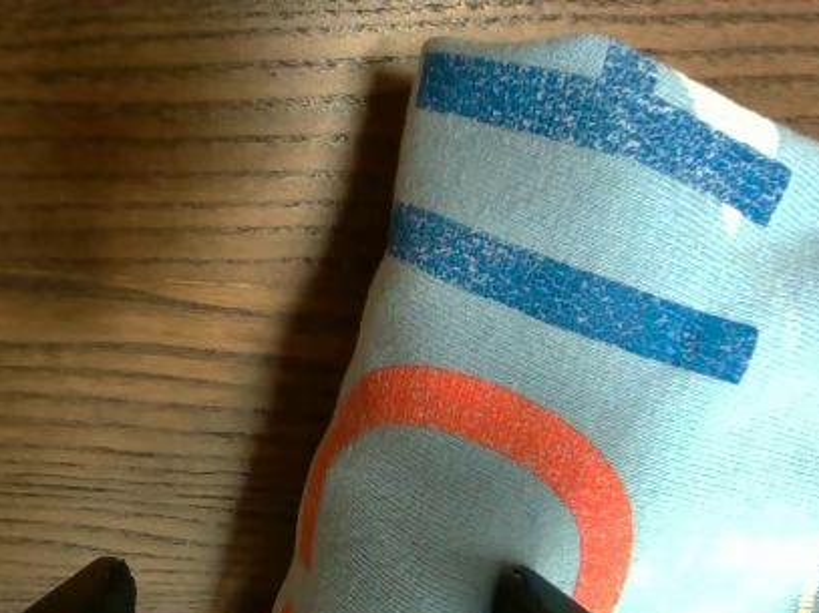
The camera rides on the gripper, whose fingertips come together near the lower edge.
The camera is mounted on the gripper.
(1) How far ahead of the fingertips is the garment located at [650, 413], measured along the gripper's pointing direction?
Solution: 1.6 centimeters
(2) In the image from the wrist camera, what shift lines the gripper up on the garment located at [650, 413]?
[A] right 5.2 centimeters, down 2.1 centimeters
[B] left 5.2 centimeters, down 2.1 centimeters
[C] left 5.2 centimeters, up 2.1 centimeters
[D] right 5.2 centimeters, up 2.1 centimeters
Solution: [D] right 5.2 centimeters, up 2.1 centimeters
